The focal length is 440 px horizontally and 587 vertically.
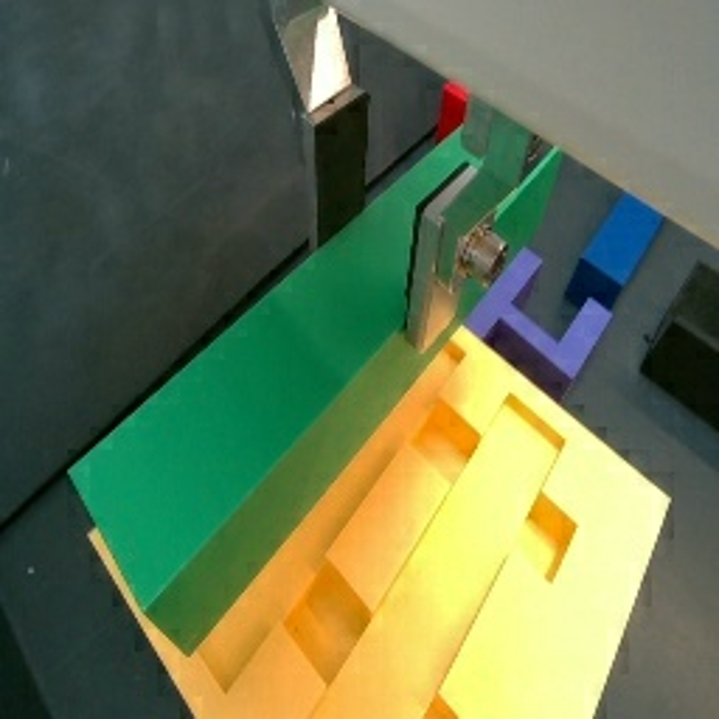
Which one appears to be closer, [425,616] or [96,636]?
[425,616]

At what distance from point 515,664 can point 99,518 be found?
0.627 ft

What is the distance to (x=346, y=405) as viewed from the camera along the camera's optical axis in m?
0.13

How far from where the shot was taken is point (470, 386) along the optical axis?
0.920ft

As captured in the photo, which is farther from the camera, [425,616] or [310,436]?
[425,616]

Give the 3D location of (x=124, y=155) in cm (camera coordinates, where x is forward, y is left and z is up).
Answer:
(31.6, 16.4, 11.2)

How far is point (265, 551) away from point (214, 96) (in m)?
0.31

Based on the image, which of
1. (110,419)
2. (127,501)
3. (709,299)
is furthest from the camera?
(709,299)

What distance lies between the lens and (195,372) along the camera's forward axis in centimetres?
12.4

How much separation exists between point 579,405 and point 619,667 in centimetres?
13.9

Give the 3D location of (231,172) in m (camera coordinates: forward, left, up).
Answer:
(0.363, 0.099, 0.118)

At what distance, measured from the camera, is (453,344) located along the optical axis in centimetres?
29.7

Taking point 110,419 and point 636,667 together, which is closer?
point 636,667

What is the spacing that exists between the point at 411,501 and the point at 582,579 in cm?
9.3

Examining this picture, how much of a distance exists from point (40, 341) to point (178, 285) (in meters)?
0.10

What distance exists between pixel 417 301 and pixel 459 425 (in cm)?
16.4

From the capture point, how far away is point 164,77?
0.33 meters

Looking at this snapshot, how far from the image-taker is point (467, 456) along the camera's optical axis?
0.925 ft

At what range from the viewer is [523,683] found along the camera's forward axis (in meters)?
0.20

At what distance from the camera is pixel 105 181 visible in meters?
0.31

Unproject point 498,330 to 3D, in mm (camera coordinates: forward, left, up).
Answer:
(346, -116, 19)

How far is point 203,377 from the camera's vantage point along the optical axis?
0.406 ft

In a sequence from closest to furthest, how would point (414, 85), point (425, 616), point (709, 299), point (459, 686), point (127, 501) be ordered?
point (127, 501) < point (459, 686) < point (425, 616) < point (709, 299) < point (414, 85)
